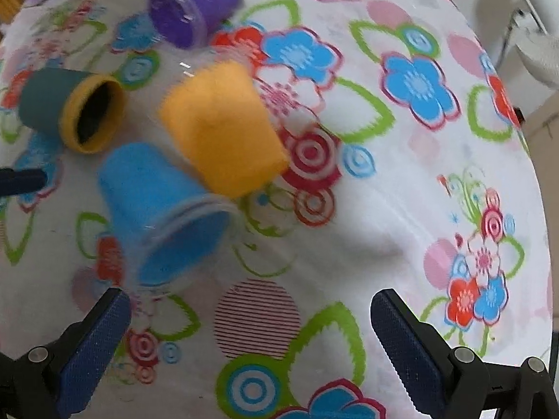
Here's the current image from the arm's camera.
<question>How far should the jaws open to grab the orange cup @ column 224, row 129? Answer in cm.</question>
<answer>6.3</answer>
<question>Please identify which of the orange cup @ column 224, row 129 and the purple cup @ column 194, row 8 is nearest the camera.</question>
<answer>orange cup</answer>
